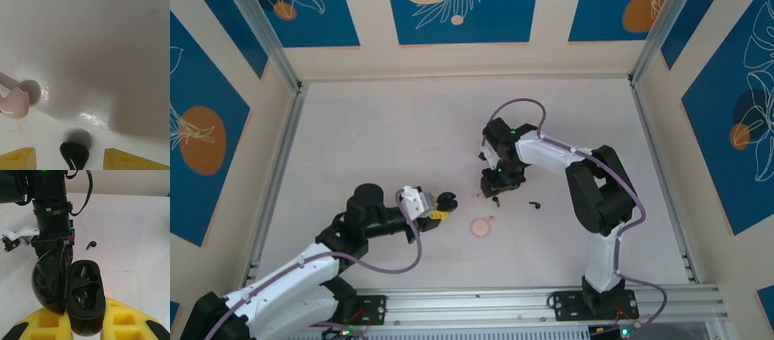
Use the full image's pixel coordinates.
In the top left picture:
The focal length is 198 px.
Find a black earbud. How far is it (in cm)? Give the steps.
Position in the image: (74, 159)
Edge pixels: (67, 164), (88, 157)
Size in pixels = sqrt((88 - 67)^2 + (164 - 157)^2) = 22 px
Real size: about 1.2 cm
Depth = focal length * real size / size in pixels = 198 * 1.2 / 22 = 10.8 cm
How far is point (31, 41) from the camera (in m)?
0.10
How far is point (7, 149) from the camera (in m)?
0.13
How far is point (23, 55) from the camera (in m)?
0.10
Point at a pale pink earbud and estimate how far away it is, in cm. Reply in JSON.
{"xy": [7, 99], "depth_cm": 10.0}
